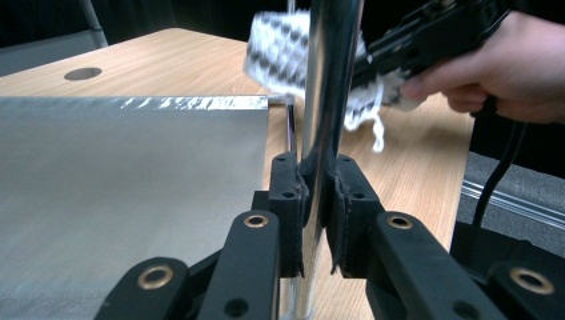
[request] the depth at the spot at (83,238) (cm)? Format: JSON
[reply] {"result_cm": 20.7}
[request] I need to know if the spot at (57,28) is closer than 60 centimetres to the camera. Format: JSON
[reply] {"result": false}
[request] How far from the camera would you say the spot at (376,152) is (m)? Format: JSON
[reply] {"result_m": 0.290}
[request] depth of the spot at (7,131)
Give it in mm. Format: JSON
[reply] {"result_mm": 312}
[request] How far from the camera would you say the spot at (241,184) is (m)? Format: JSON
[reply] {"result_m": 0.252}
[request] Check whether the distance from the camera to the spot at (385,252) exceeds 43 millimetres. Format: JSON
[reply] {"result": true}
